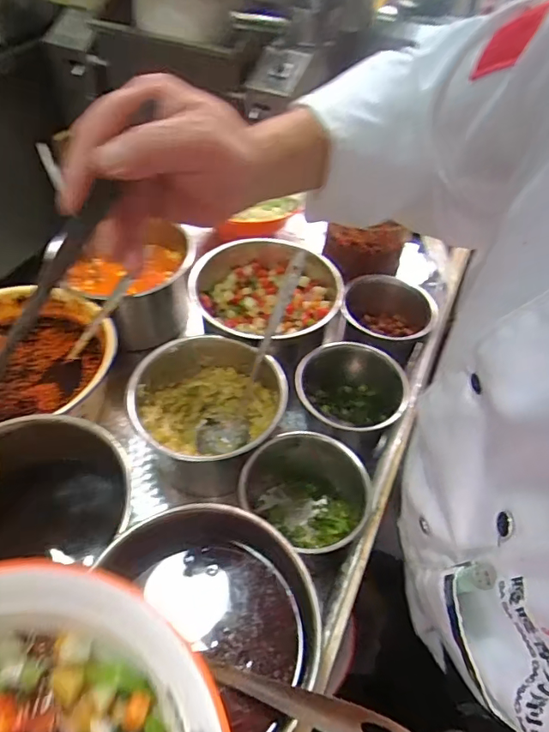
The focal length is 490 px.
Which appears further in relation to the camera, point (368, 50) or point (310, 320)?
point (368, 50)

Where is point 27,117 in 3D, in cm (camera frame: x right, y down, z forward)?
(-72.6, -73.1, 143.8)

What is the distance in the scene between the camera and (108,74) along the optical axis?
1.364m

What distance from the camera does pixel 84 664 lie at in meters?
0.246

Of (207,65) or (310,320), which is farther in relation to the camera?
(207,65)

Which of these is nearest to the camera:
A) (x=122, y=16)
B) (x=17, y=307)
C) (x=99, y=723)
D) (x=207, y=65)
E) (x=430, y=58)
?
(x=99, y=723)

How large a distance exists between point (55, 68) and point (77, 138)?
1.432m

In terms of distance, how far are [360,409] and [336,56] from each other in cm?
108.5

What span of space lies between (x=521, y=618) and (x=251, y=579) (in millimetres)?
211

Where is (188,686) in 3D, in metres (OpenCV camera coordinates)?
(-0.040, 0.148, 0.227)

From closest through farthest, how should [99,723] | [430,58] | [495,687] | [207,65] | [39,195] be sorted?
[99,723] → [495,687] → [430,58] → [207,65] → [39,195]

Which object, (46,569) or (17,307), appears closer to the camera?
(46,569)

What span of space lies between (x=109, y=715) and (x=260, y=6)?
1.286 meters

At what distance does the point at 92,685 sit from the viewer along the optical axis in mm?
242

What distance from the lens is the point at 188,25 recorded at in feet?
3.657

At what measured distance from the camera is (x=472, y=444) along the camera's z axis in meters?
0.307

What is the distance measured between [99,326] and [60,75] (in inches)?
47.41

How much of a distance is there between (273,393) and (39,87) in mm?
1359

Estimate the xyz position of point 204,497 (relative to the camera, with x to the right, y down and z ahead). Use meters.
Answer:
(-0.075, 0.141, 0.526)

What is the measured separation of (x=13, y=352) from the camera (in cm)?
54.5

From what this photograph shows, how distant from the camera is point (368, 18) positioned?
135.4 cm

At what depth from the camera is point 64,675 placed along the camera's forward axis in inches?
9.40

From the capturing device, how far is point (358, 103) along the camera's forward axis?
13.21 inches
